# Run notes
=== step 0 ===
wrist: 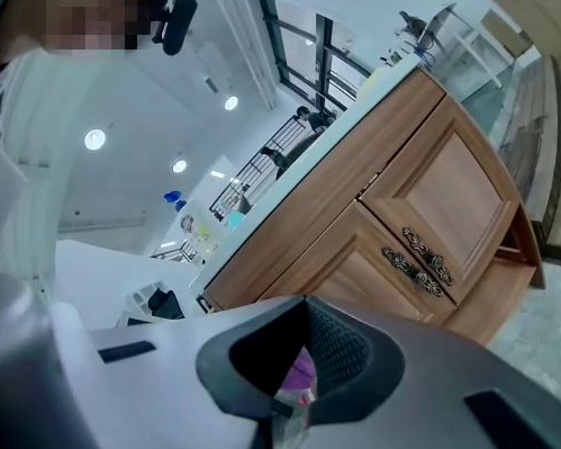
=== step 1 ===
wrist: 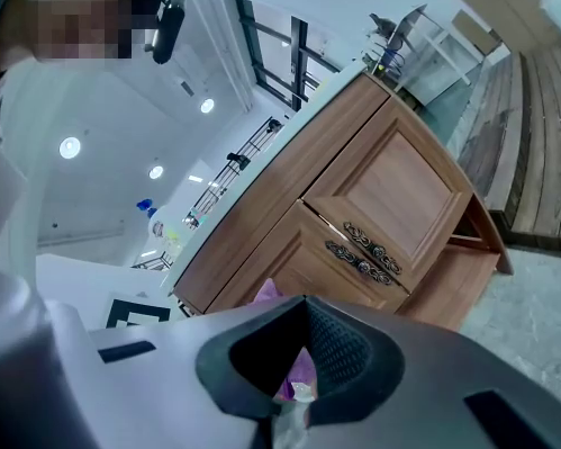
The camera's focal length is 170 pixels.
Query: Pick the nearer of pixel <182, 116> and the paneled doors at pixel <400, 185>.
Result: the paneled doors at pixel <400, 185>
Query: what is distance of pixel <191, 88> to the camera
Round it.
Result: around 352 cm
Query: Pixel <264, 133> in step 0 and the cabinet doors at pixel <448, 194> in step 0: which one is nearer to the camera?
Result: the cabinet doors at pixel <448, 194> in step 0
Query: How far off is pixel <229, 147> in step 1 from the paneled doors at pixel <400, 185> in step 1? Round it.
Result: around 611 cm
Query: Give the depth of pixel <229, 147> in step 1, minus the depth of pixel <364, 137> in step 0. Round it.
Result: 525 cm
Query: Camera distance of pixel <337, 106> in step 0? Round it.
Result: around 370 cm
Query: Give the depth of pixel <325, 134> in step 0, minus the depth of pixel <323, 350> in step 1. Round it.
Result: 14 cm
